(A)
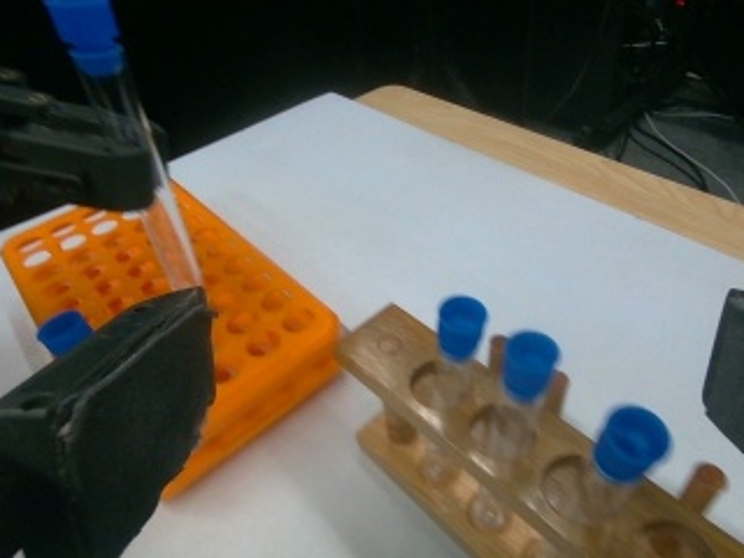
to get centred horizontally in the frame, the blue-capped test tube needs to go right.
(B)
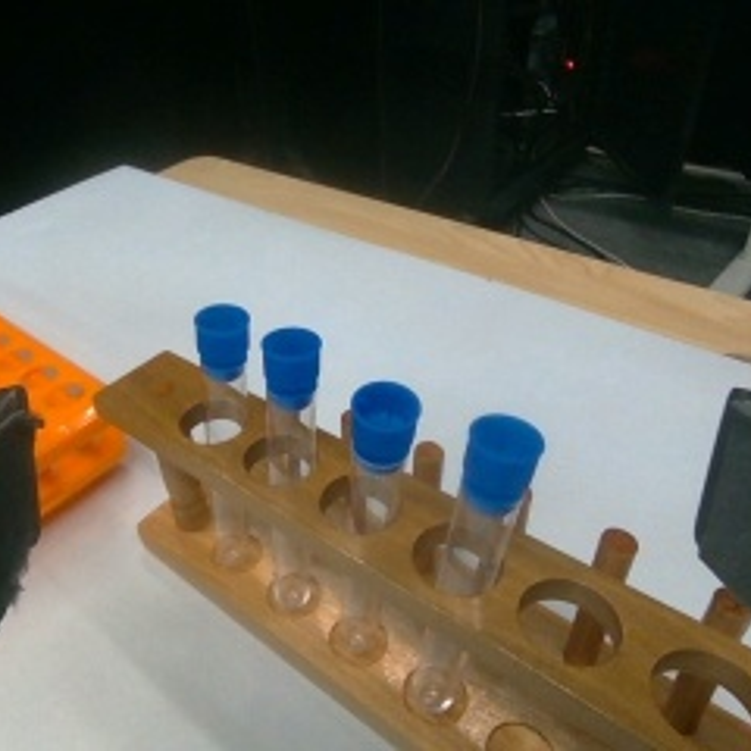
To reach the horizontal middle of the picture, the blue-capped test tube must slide right.
